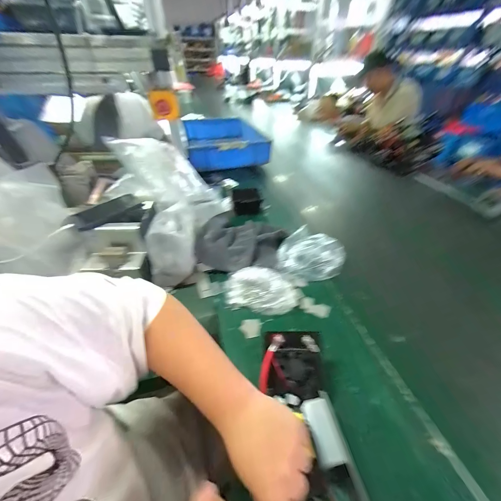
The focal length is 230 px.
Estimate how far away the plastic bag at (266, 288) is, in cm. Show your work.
Endpoints: (224, 283), (299, 298)
Physical size ≈ 17.6 cm
Size in the image = sqrt((299 - 224)^2 + (298 - 283)^2) = 76 px
Distance = focal length * physical size / size in the image = 230 * 17.6 / 76 = 53.3 cm
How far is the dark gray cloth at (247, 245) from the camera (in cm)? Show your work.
Endpoints: (196, 235), (288, 235)
Physical size ≈ 25.9 cm
Size in the image = 288 - 196 = 92 px
Distance = focal length * physical size / size in the image = 230 * 25.9 / 92 = 64.8 cm
